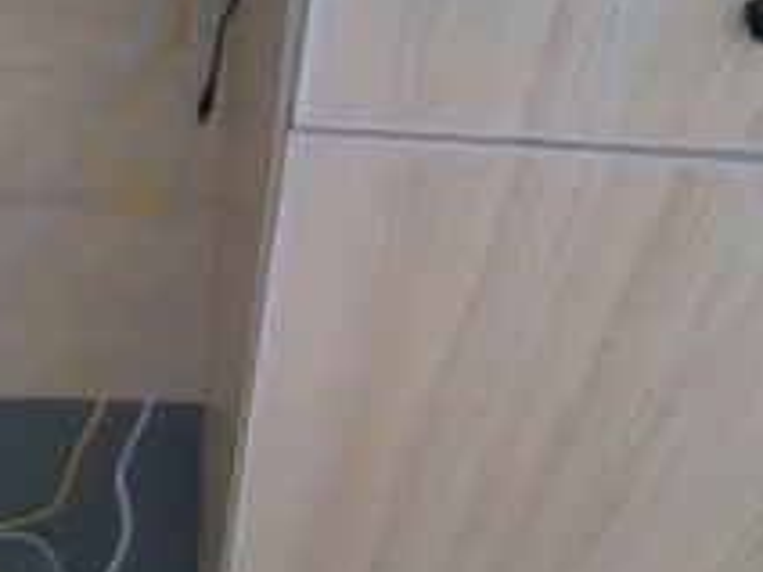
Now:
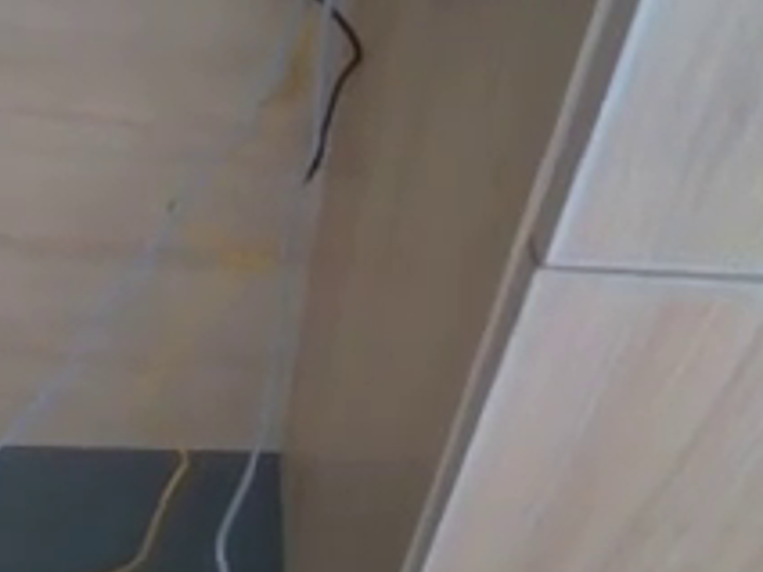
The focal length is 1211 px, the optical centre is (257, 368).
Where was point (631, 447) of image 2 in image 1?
[415, 318]
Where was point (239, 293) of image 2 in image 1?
[148, 238]
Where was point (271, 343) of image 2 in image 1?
[183, 290]
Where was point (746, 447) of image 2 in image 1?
[523, 318]
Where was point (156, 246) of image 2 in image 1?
[65, 191]
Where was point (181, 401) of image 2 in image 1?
[101, 348]
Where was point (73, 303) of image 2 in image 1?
out of view
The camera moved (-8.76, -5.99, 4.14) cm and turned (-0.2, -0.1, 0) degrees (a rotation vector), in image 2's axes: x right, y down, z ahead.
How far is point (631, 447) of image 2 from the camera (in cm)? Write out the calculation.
Same point in image 1: (415, 318)
Lens distortion: small
With the camera's turn undone = (415, 318) rotated by (0.2, 0.1, 0) degrees = (417, 314)
Shift in x = 417 − 631 = -214 px
Pixels from centre = 417 − 257 = 160 px
Depth = (focal length × move right − pixels from centre × move ahead) / shift = (1211 × (-8.76) − 160 × 4.14) / (-214) = (-10608.36 − 662.4) / (-214) = -11270.76 / (-214) = 52.7 cm
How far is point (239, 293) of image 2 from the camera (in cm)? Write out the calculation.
Same point in image 1: (148, 238)
Lens distortion: small
With the camera's turn undone = (148, 238) rotated by (0.2, 0.1, 0) degrees = (150, 234)
Shift in x = 150 − 239 = -89 px
Pixels from centre = 150 − 257 = -107 px
Depth = (focal length × move right − pixels from centre × move ahead) / shift = (1211 × (-8.76) − (-107) × 4.14) / (-89) = (-10608.36 − (-442.98)) / (-89) = -10165.38 / (-89) = 114.2 cm
